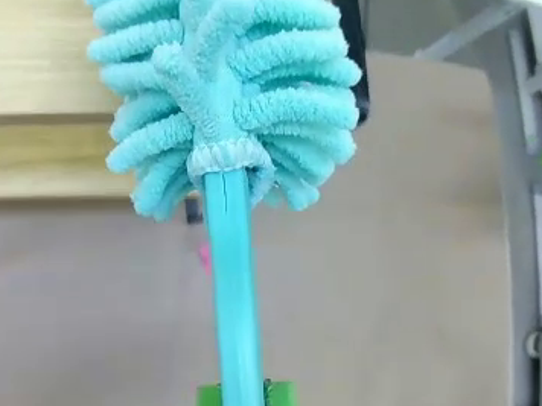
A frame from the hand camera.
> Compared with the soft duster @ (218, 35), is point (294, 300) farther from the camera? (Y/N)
Y
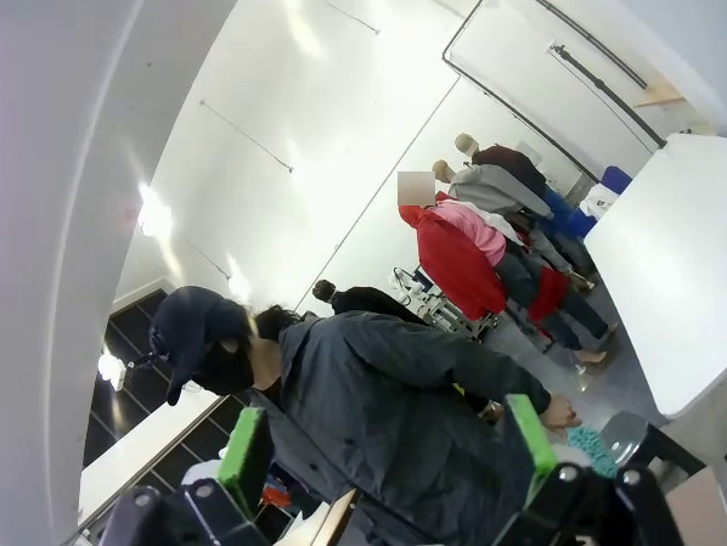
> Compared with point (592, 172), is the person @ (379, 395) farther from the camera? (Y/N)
N
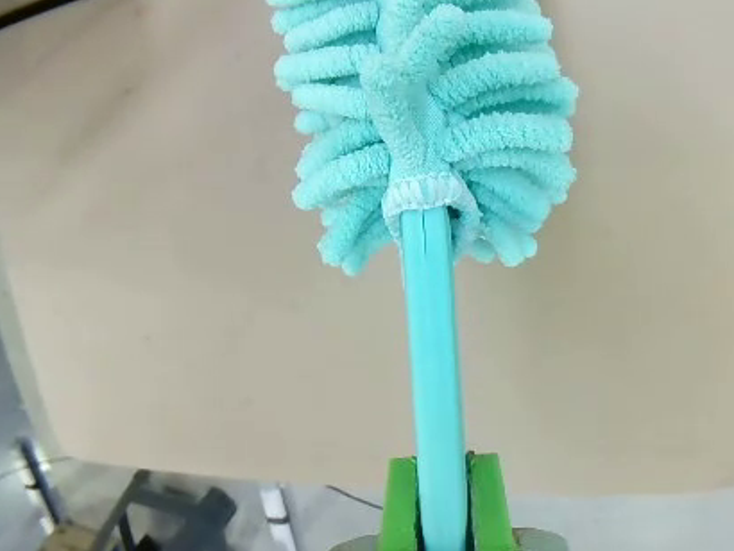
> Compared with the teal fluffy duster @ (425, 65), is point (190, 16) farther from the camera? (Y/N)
Y
